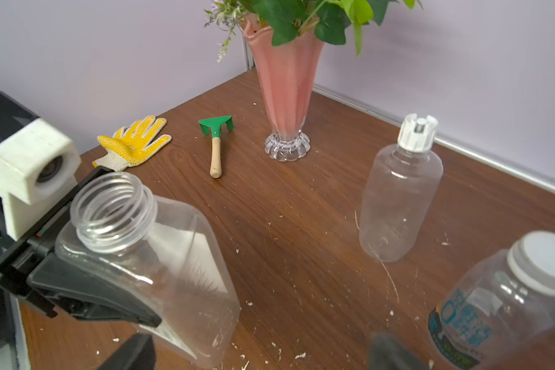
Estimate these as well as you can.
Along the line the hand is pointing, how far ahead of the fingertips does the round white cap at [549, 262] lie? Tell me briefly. 9.3 cm or so.
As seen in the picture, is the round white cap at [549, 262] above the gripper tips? Yes.
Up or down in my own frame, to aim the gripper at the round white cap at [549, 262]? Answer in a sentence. The gripper should go down.
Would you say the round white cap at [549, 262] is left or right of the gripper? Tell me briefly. Right.
